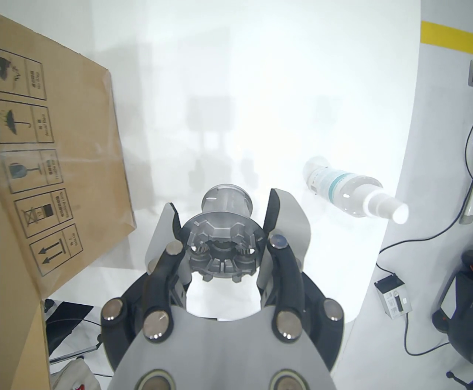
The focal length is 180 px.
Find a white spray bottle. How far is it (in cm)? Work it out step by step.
Location: (347, 192)
Edges: (347, 213), (362, 175)
Span in the image = √((362 − 347)² + (213 − 175)²) = 41 px
Actual span ≈ 4.1 cm
Distance from the camera = focal length × actual span / span in the image = 180 × 4.1 / 41 = 18.0 cm
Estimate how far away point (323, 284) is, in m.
0.300
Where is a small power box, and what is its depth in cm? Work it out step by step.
Location: (394, 296)
Edges: (380, 301), (406, 291)
Span in the image = √((406 − 380)² + (301 − 291)²) = 28 px
Actual span ≈ 14.1 cm
Distance from the camera = focal length × actual span / span in the image = 180 × 14.1 / 28 = 90.6 cm
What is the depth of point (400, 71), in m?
0.208
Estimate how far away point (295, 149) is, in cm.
24.9
